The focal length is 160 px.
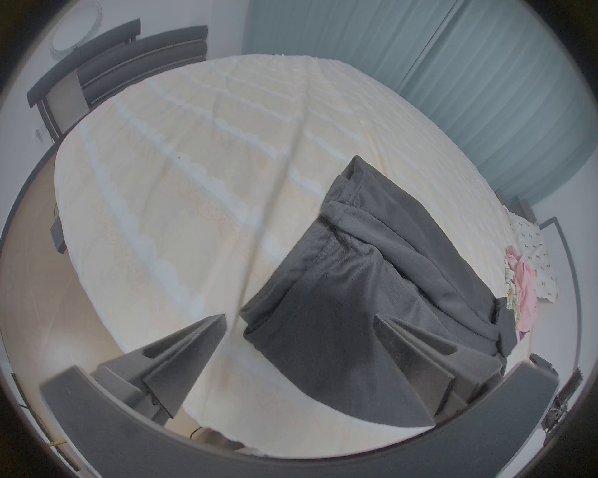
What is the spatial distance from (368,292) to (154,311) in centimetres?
15.9

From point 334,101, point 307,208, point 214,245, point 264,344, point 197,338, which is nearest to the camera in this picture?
point 197,338

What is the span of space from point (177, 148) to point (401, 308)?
0.277 m

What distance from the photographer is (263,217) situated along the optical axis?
0.132 metres

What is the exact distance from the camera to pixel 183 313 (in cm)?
8.8

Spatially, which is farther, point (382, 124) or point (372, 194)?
point (382, 124)

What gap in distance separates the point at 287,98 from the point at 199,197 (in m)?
0.261

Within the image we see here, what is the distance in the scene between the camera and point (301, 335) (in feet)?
0.319

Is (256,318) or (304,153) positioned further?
(304,153)

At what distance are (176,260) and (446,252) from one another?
29.3 cm

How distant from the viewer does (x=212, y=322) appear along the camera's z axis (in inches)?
3.01

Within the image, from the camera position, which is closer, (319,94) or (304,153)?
(304,153)

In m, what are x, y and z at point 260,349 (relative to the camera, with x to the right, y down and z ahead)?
(-0.023, 0.069, 0.089)

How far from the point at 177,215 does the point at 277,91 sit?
30.7 cm

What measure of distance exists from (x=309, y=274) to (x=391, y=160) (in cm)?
25.0

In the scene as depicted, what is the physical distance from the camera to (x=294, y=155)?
17.3cm

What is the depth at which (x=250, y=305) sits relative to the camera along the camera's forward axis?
0.336 feet

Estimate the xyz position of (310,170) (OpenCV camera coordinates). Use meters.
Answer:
(0.014, -0.076, 0.170)

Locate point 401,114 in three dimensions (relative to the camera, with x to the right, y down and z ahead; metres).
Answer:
(0.371, -0.451, 0.426)

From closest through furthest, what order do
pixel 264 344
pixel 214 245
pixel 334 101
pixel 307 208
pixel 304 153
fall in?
pixel 264 344
pixel 214 245
pixel 307 208
pixel 304 153
pixel 334 101

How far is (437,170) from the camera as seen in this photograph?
0.304 meters

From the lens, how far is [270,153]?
6.48 inches

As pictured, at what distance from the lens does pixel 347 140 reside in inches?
8.59
